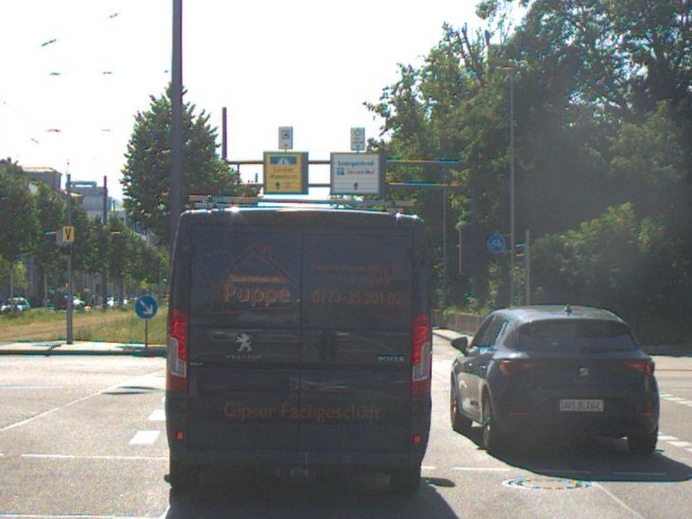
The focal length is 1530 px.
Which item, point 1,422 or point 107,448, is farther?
point 1,422

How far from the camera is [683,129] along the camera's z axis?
51.4 metres

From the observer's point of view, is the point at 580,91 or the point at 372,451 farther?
the point at 580,91

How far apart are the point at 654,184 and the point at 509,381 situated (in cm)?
3595

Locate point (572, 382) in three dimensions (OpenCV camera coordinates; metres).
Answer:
(2.17, 1.12, 14.66)

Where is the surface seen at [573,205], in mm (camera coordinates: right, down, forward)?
(7978, -1776, 53608)

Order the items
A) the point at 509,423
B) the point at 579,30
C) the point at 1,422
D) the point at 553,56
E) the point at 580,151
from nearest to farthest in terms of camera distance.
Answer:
the point at 509,423 → the point at 1,422 → the point at 580,151 → the point at 553,56 → the point at 579,30

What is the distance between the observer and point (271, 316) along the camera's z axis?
11.3 m

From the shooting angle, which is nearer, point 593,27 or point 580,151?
point 580,151

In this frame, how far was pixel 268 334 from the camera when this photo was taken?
1124 cm

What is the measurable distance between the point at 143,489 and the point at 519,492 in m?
3.02

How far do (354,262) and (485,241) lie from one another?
53034mm

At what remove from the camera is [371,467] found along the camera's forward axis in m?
11.2

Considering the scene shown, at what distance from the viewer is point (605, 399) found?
47.5 ft

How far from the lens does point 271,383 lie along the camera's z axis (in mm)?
11262

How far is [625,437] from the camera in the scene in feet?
48.8

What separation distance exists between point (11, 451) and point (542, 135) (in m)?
41.7

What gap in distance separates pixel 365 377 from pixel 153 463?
3.40m

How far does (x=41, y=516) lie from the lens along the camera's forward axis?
419 inches

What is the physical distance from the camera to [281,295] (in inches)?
445

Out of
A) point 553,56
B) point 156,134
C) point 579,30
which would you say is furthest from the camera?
point 579,30

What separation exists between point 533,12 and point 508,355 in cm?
5352

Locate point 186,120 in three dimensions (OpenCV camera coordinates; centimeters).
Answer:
(-502, -418, 4833)
